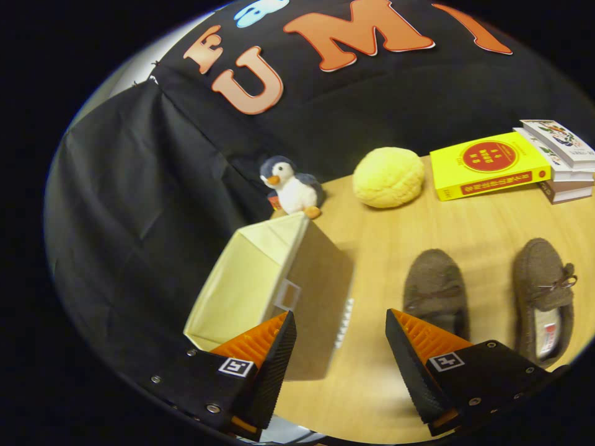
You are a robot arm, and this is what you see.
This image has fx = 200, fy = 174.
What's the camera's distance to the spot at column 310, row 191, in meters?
0.57 m

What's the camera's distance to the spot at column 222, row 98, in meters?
0.68 m

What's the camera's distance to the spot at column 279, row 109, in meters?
0.64 m

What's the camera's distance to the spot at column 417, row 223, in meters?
0.34 m

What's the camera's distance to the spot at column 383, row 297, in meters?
0.29 m

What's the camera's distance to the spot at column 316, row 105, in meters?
0.57 m

